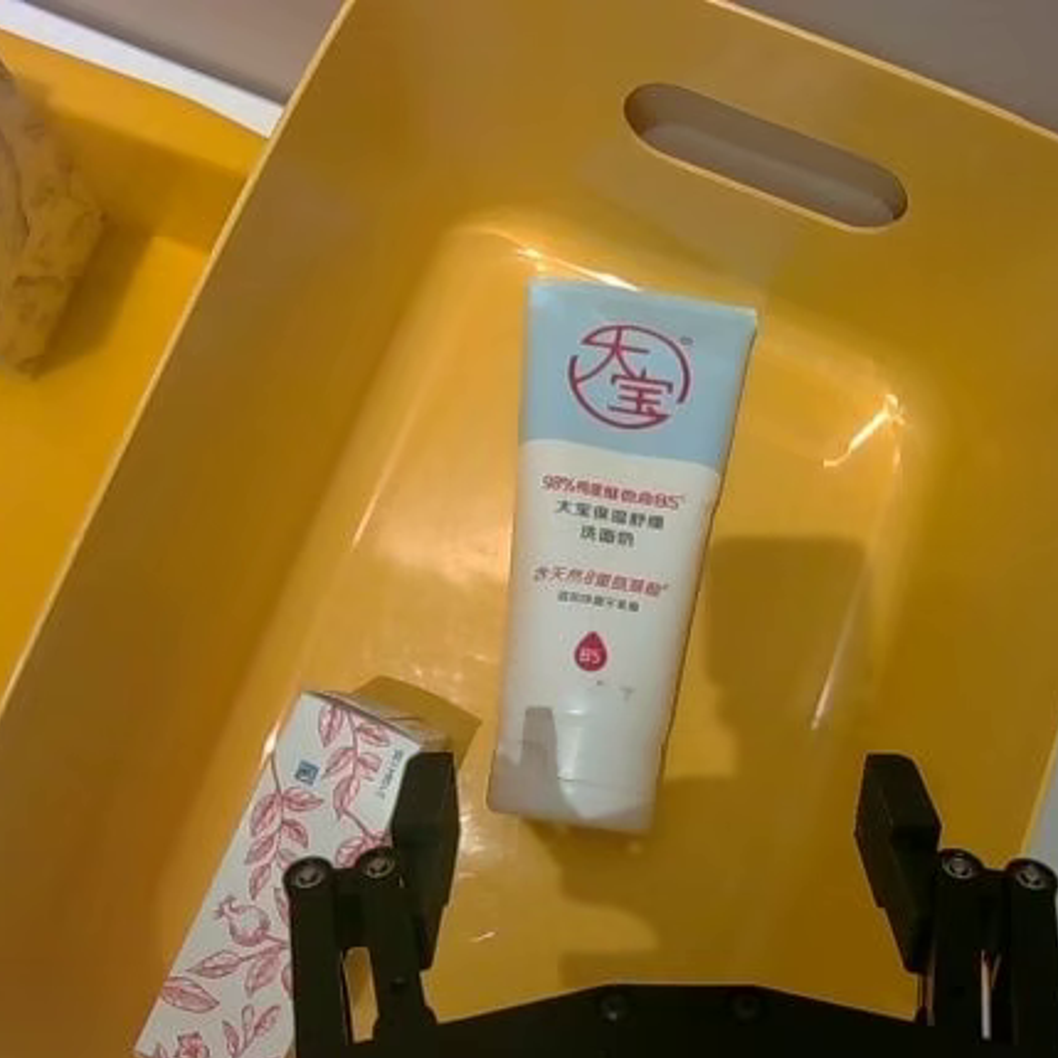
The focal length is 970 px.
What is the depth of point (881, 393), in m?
0.33
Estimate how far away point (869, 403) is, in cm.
32.9
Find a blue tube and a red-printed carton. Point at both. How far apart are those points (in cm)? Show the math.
Blue tube: pixel (610, 546), depth: about 25.4 cm
Red-printed carton: pixel (237, 950), depth: about 23.0 cm
Difference in the image plane: about 13.2 cm
Depth difference = 25.4 - 23.0 = 2.4 cm
Straight-line distance = sqrt(difference in the image plane^2 + depth difference^2) = sqrt(13.2^2 + 2.4^2) = 13.4 cm
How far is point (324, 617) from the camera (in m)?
0.31
